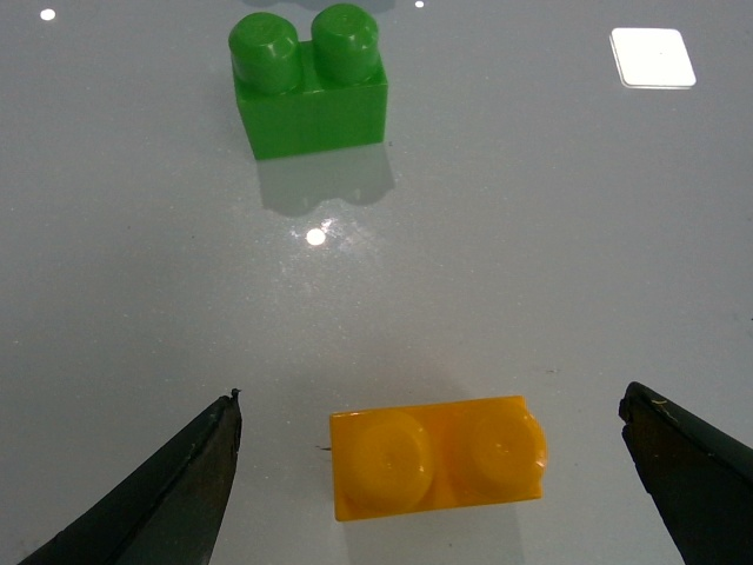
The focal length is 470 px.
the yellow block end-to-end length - 5.8 cm
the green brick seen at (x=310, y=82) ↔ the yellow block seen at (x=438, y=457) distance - 15.3 cm
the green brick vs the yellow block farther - the green brick
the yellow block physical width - 2.9 cm
